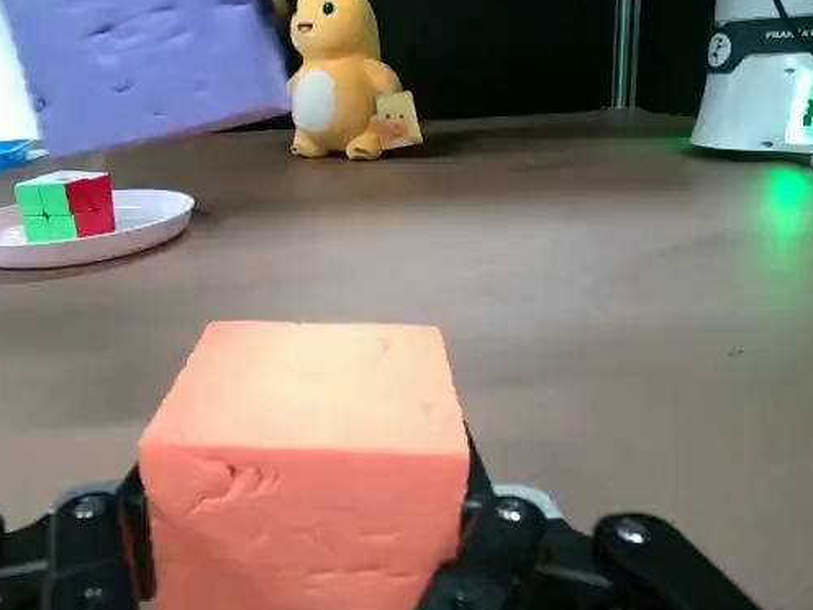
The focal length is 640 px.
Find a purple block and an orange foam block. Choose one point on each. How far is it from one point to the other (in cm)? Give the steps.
Purple block: at (145, 40), depth ≈ 18.8 cm
Orange foam block: at (305, 445), depth ≈ 11.3 cm
Gap in the image plane ≈ 10.9 cm
Depth gap = 18.8 - 11.3 = 7.5 cm
Straight-line distance = sqrt(gap in the image plane^2 + depth gap^2) = sqrt(10.9^2 + 7.5^2) = 13.2 cm
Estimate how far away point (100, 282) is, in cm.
40.4
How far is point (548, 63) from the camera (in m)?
1.345
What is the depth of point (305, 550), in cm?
11.7
